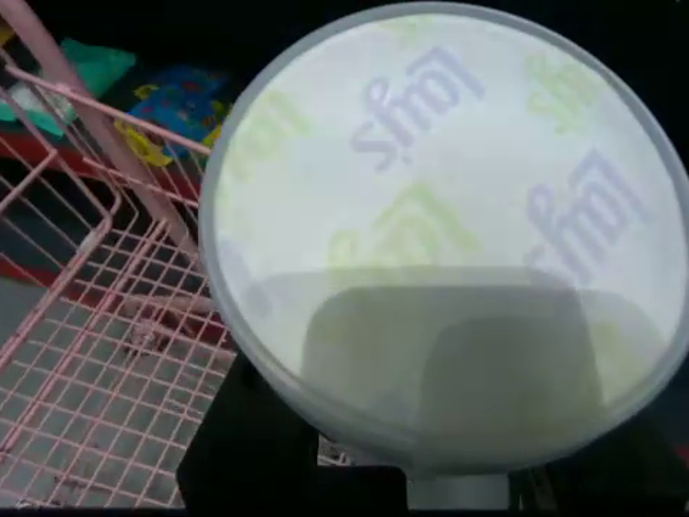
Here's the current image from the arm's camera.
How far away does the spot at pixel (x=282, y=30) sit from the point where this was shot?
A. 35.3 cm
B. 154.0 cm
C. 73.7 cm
C
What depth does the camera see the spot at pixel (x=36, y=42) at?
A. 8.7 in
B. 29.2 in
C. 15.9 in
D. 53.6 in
C
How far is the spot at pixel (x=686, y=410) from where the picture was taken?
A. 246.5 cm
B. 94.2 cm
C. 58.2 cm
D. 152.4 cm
B
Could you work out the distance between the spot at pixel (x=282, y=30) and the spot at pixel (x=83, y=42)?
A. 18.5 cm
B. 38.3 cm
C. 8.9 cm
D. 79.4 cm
B
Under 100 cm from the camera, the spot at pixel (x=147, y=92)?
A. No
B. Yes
B
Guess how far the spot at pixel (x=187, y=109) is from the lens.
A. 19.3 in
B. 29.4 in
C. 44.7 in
B
